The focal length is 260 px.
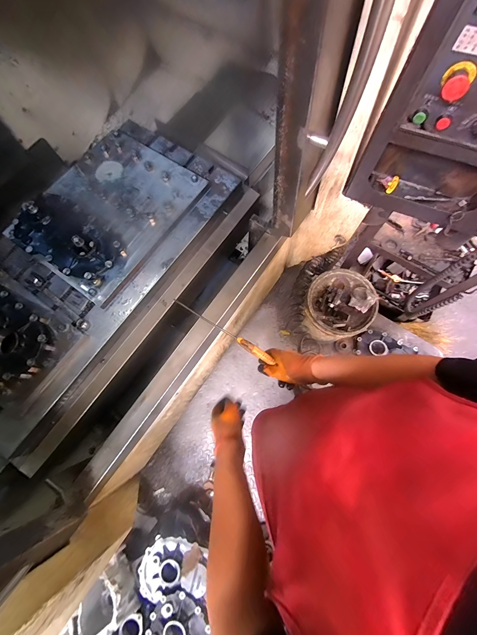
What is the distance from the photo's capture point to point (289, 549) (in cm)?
26.5

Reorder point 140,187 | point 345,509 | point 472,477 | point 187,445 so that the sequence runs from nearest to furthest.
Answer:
point 472,477
point 345,509
point 140,187
point 187,445

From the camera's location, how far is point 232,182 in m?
1.009

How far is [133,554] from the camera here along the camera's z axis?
1179 mm

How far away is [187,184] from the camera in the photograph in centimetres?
98.3

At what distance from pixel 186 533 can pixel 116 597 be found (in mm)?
311

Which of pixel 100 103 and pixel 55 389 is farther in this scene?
pixel 100 103

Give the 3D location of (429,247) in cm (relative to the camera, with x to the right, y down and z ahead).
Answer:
(94.9, -34.8, 129.8)

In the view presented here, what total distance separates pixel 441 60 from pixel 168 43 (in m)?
2.044

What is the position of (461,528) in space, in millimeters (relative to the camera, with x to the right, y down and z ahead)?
(149, 142, 178)

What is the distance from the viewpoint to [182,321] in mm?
1232

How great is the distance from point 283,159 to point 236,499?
768mm

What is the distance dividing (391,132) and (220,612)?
95.4cm

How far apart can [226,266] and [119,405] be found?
0.850 metres

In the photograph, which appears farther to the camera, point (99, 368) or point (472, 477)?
point (99, 368)

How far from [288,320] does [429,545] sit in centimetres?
137.0

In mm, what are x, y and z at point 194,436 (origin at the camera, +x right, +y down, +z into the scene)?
(-236, 635, 1411)

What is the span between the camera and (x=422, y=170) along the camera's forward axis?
0.765 m

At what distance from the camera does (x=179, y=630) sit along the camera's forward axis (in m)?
1.046

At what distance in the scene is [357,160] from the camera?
0.770 m

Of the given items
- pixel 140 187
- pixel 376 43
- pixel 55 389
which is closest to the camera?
pixel 376 43

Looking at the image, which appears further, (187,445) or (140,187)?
(187,445)

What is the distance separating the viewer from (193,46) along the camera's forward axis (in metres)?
1.742
